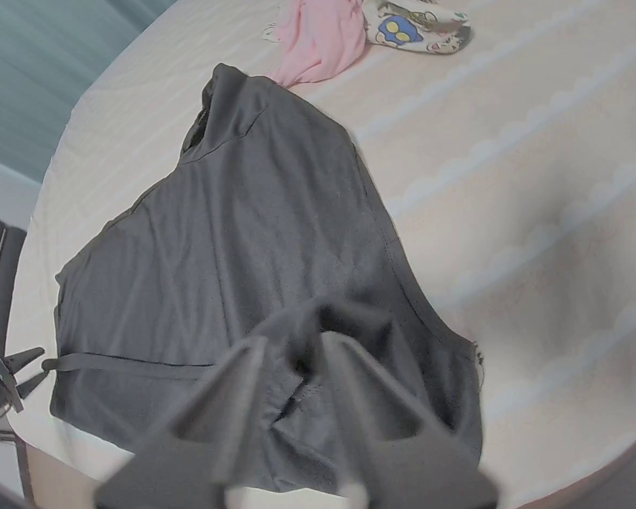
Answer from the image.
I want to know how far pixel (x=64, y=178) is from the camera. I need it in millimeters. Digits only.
630
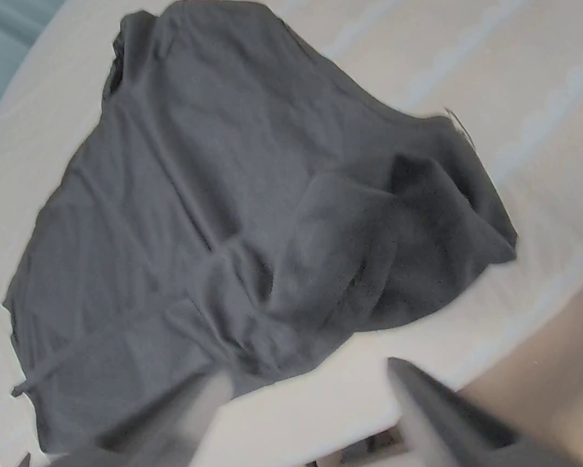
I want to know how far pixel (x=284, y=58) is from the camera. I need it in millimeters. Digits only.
201
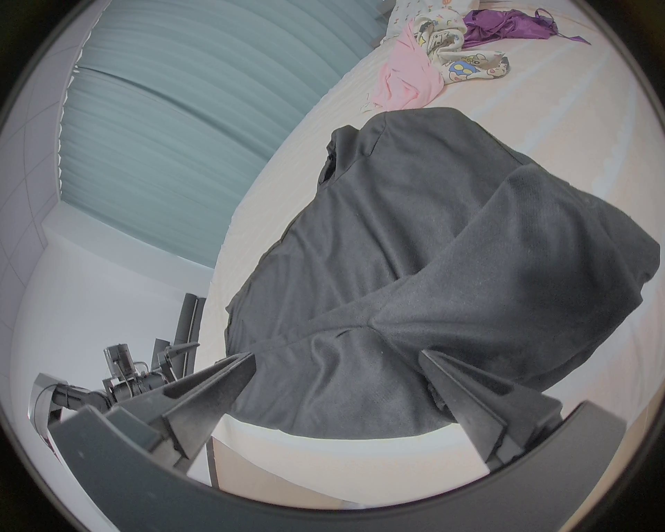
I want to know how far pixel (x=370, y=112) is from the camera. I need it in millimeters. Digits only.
298
